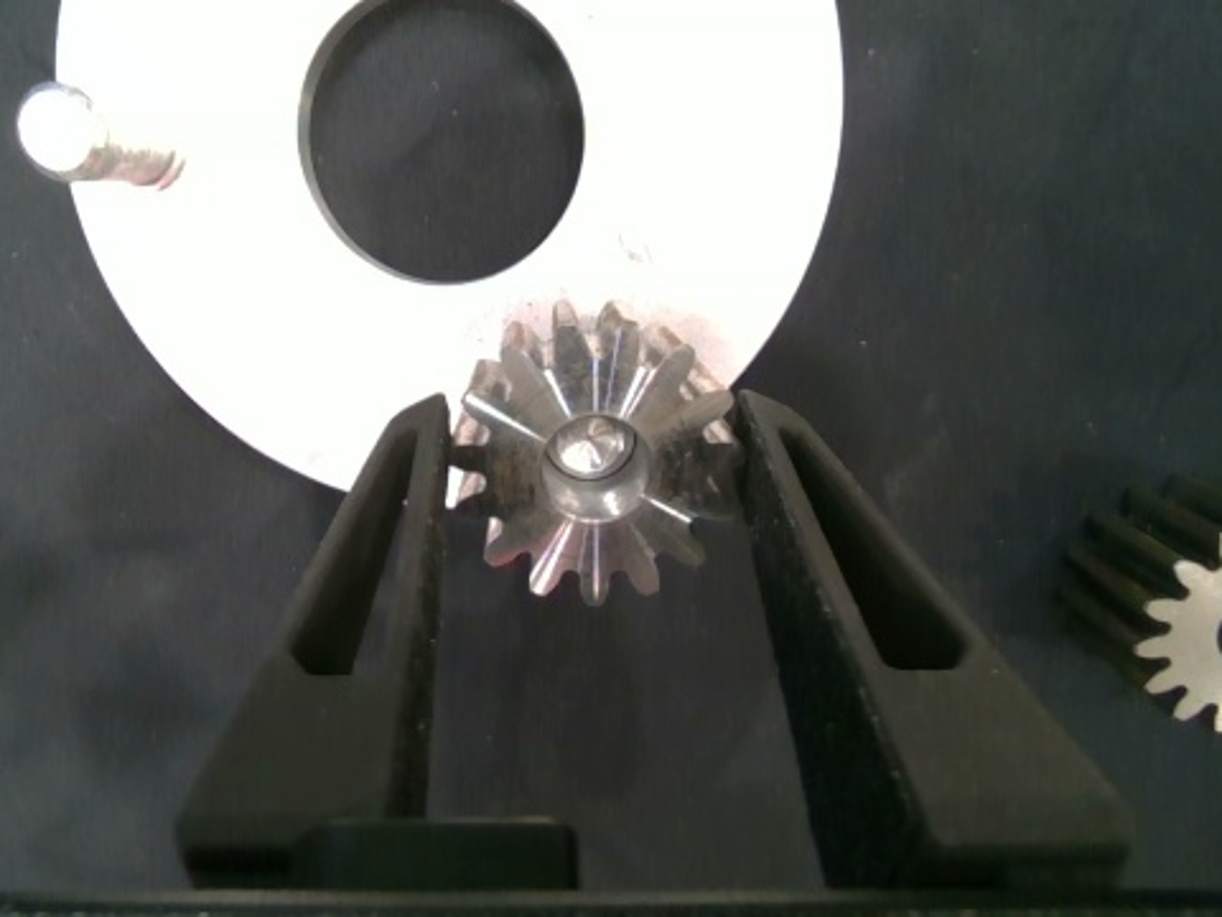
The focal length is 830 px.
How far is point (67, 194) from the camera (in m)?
0.158
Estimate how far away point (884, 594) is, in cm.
8.9
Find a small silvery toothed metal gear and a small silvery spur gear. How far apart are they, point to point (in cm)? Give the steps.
Small silvery toothed metal gear: pixel (1190, 587), depth ≈ 14.3 cm
Small silvery spur gear: pixel (594, 454), depth ≈ 11.4 cm
Gap across the image ≈ 10.9 cm
Depth gap = 14.3 - 11.4 = 2.9 cm
Distance = sqrt(gap across the image^2 + depth gap^2) = sqrt(10.9^2 + 2.9^2) = 11.3 cm
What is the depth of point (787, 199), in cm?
14.5
